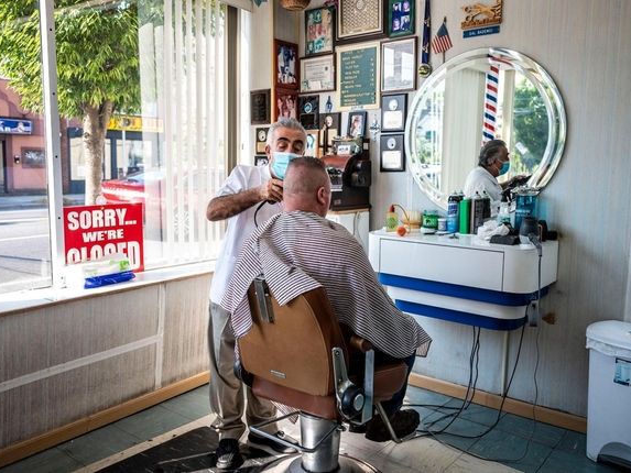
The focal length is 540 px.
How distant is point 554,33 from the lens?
2.64m

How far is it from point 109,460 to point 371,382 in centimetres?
139

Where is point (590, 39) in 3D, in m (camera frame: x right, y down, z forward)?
(1.28, -0.92, 2.55)

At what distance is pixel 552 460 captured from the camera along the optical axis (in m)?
2.44

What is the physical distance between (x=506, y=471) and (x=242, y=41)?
2863 millimetres

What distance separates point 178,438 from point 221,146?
5.90 ft

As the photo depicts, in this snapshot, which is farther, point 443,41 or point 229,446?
point 443,41

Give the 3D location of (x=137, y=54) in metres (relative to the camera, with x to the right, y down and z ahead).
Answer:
(-0.98, -1.00, 2.96)

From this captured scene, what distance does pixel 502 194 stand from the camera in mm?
2830

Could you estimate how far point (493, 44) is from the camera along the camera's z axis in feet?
9.27

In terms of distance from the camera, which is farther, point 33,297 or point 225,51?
point 225,51

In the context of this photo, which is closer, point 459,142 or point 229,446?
point 229,446

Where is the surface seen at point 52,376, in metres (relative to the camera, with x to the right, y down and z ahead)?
(-1.19, 0.64, 2.44)

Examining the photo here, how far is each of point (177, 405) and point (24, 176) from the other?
1.41 meters

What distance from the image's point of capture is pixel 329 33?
3.35 m

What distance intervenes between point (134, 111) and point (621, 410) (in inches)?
109

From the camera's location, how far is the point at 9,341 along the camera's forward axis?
228 cm

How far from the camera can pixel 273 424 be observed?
2.60 m

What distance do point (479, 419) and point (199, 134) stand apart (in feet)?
7.42

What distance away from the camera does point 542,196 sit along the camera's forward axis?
2748 mm

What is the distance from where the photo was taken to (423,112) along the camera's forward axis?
3.08m
